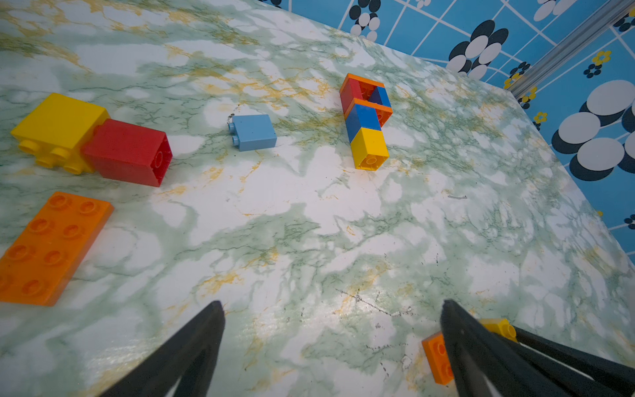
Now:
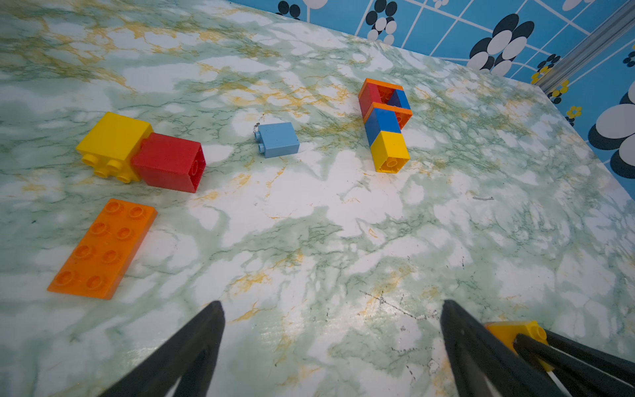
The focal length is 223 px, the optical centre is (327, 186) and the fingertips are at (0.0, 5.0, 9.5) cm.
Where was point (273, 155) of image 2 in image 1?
[248, 149]
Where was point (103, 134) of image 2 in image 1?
[46, 118]
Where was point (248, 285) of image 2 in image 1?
[217, 286]
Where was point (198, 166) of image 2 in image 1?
[163, 158]
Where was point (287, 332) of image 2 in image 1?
[258, 335]
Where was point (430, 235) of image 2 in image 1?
[406, 232]
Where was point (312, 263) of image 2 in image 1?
[287, 262]
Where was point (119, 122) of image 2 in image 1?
[67, 105]
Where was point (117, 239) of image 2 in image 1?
[63, 237]
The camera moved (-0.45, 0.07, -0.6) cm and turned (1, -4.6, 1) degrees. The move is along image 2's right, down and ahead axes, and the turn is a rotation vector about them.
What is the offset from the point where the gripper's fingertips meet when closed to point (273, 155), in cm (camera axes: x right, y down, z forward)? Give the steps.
Match in image 1: (248, 149)
Lens distortion: small
Corrected for the turn = (248, 149) rotated by (-1, 4.6, -1) degrees = (267, 155)
Shift in x = 267 - 273 = -6 px, too small to triangulate
Depth by eye: about 25.0 cm
Right of the camera: about -6.1 cm
Down from the camera: about -3.3 cm
Offset = (right, down, depth) - fingertips = (-6.1, -3.3, 25.0) - (0.0, 5.0, 9.5) = (-6.1, -8.3, 15.5) cm
Between the fingers? no
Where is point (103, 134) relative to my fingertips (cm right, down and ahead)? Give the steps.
Match in image 1: (46, 118)
Lens distortion: small, but non-square pixels can throw off triangulation
Depth by eye: about 17.8 cm
Right of the camera: about -18.1 cm
Down from the camera: about -3.9 cm
Offset = (right, down, depth) - fingertips = (-18.1, -3.9, 17.8) - (0.0, 5.0, 9.5) = (-18.1, -8.9, 8.3) cm
Between the fingers? no
